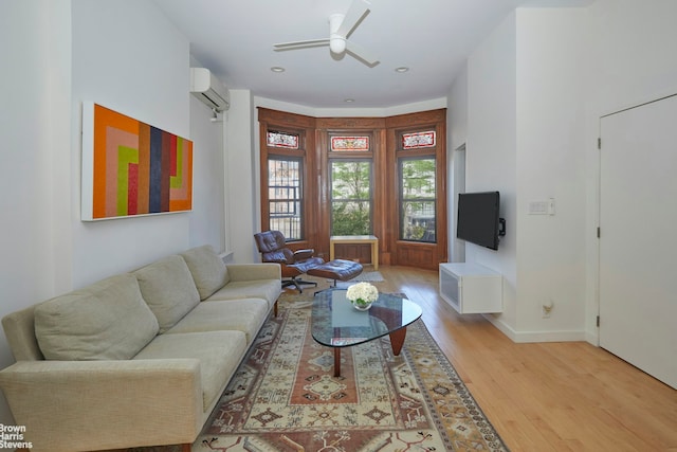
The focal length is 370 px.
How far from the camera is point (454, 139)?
5.64 m

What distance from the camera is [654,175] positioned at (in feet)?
8.52

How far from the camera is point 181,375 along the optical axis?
1.60m

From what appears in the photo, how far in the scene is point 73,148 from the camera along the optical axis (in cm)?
214

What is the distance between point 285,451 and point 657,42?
3500 millimetres

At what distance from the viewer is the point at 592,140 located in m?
3.17

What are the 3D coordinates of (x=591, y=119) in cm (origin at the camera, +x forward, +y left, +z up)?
(318, -219, 92)

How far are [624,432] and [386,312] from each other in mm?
1621

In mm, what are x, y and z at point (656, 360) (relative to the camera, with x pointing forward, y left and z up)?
(2578, -2224, -940)

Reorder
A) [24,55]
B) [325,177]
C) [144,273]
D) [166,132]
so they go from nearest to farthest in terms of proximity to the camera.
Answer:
[24,55] < [144,273] < [166,132] < [325,177]

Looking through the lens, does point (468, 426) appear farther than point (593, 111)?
No

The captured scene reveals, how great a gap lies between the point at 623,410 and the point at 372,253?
4.70m

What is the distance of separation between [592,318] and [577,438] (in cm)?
163

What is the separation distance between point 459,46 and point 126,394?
170 inches

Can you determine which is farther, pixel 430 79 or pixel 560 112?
pixel 430 79

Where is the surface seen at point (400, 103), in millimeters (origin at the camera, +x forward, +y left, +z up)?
(6508, -1093, 2167)

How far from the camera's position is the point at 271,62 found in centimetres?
446

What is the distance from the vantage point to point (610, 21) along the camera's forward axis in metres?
2.96

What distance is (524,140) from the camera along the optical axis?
10.6 feet

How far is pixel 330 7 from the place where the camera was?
3.21 metres

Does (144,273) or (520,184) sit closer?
(144,273)

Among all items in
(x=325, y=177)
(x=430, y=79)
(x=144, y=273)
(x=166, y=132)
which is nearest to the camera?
(x=144, y=273)

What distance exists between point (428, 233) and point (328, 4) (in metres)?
4.42
